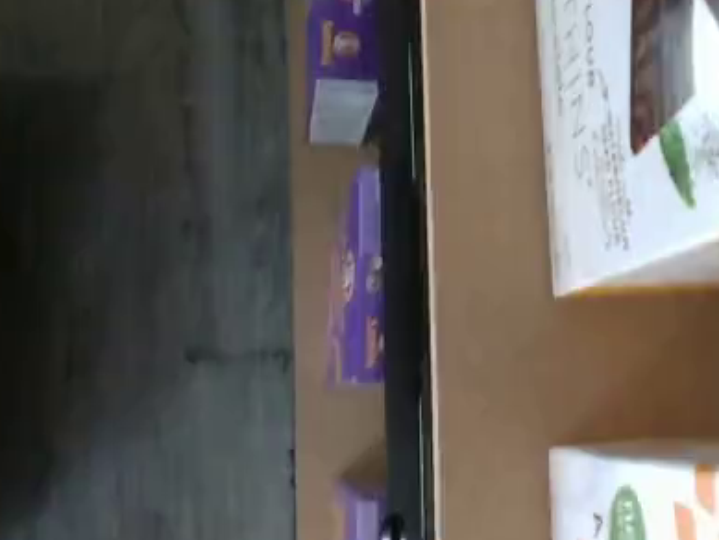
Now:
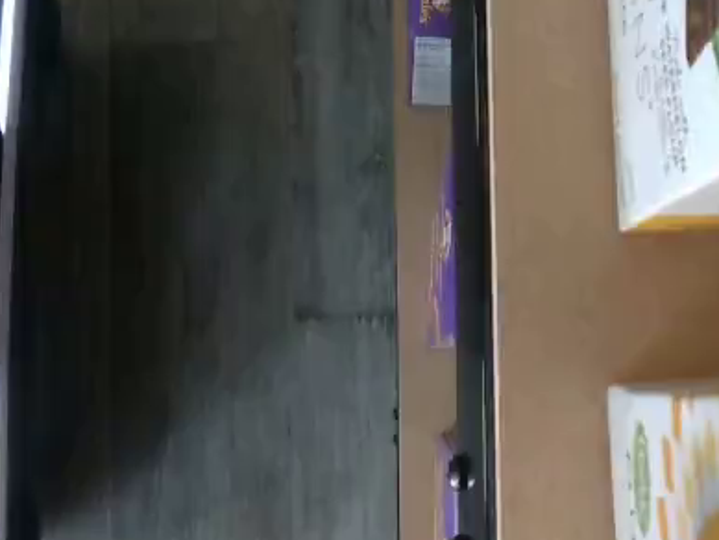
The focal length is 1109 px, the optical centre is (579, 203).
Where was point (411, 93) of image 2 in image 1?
[309, 132]
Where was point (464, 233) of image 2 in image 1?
[396, 295]
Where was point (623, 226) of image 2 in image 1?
[558, 292]
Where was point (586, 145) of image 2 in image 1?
[522, 214]
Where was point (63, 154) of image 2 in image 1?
out of view
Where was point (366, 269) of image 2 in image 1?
[261, 308]
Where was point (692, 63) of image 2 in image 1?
[636, 152]
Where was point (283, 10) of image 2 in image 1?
[173, 45]
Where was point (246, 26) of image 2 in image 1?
[134, 62]
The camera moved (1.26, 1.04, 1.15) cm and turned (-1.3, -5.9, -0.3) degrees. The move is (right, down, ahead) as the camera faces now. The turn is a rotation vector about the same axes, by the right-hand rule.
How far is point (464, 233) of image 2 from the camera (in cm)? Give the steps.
Same point in image 1: (396, 295)
Lens distortion: small
With the camera's turn undone = (396, 295) rotated by (1.3, 5.9, 0.3) degrees = (512, 268)
Shift in x = 512 - 464 = 48 px
Pixels from centre = 512 - 579 = -67 px
Depth = (focal length · move right - pixels from centre · move ahead) / shift = (1109 · 1.26 - (-67) · 1.15) / 48 = (1397.34 - (-77.05)) / 48 = 1474.39 / 48 = 30.7 cm
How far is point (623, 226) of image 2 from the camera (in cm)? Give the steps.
Same point in image 1: (558, 292)
Lens distortion: small
With the camera's turn undone = (558, 292) rotated by (1.3, 5.9, 0.3) degrees = (672, 267)
Shift in x = 672 - 623 = 49 px
Pixels from centre = 672 - 579 = 93 px
Depth = (focal length · move right - pixels from centre · move ahead) / shift = (1109 · 1.26 - 93 · 1.15) / 49 = (1397.34 - 106.95) / 49 = 1290.39 / 49 = 26.3 cm
